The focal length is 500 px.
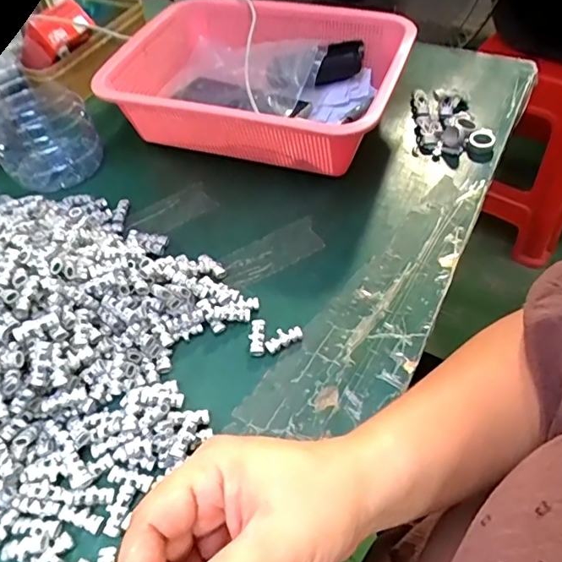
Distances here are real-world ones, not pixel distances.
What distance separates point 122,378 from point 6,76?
40.1cm

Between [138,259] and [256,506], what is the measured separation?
0.263 metres

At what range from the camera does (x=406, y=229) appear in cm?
46.1

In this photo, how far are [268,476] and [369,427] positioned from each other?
0.215ft

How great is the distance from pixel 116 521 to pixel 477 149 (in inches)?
18.33

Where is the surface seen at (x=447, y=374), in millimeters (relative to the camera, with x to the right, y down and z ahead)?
(98, 55, 295)

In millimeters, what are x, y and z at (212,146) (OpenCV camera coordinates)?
(-73, -142, 530)

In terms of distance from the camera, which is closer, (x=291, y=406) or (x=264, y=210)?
(x=291, y=406)

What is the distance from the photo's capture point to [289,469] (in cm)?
21.6

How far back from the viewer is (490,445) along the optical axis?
10.75 inches

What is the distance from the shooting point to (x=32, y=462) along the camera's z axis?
13.58 inches

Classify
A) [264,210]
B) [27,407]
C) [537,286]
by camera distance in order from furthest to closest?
[264,210] → [27,407] → [537,286]

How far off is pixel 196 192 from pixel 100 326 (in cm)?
18.6

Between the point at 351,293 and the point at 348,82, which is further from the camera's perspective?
the point at 348,82

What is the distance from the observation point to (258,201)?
1.619ft

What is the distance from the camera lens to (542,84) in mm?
1003

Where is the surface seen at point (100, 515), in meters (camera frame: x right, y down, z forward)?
(-0.116, 0.151, 0.324)

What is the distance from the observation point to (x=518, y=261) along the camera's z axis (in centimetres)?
133.2

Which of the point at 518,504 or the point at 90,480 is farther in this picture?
the point at 90,480

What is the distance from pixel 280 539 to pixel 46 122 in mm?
508

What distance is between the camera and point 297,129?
1.454 ft

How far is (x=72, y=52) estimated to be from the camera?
0.584 m

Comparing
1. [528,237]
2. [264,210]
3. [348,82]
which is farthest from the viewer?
[528,237]
